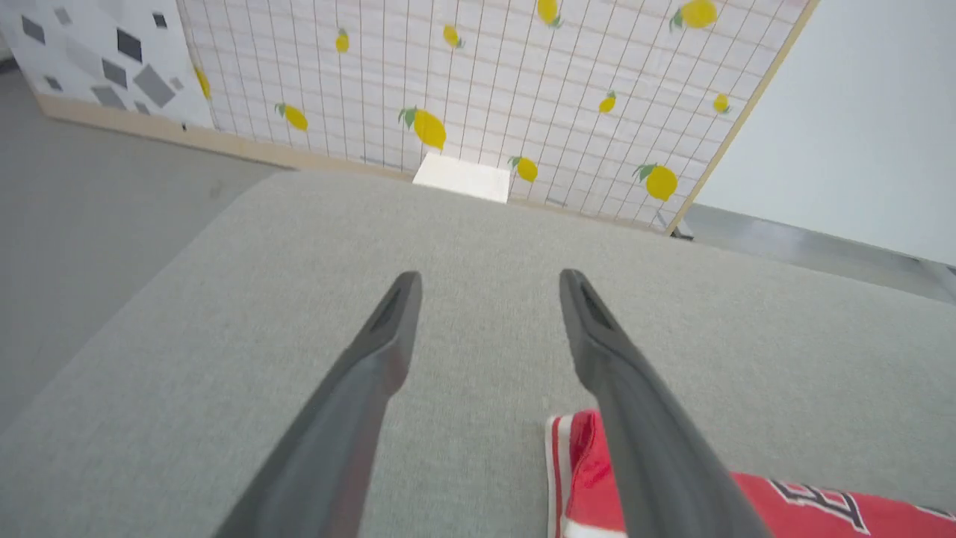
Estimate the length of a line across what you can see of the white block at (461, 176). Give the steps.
Physical size ≈ 21.8 cm
Opposite edges: (419, 167), (507, 186)
Apparent size = √((507 - 419)² + (186 - 167)²) = 90 px
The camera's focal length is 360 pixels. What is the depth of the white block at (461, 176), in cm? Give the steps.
Distance = focal length × physical size / apparent size = 360 × 21.8 / 90 = 87.2 cm
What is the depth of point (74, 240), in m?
0.756
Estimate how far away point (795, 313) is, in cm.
37.4
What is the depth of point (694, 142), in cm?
83.6
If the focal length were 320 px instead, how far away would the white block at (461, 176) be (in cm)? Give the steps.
Distance = focal length × physical size / apparent size = 320 × 21.8 / 90 = 77.5 cm
